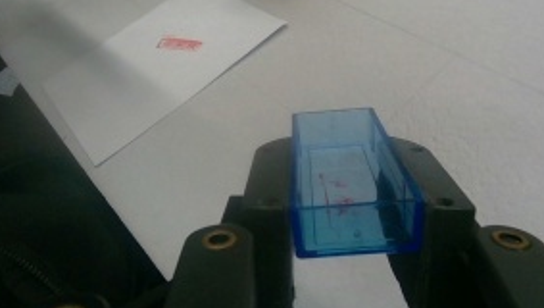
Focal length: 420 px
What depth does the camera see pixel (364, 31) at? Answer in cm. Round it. around 27cm
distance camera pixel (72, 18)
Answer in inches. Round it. around 14in
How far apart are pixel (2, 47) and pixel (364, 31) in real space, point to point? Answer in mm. around 301mm
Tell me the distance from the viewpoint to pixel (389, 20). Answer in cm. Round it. around 27cm
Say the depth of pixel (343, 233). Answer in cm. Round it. around 8cm
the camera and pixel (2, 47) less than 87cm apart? yes
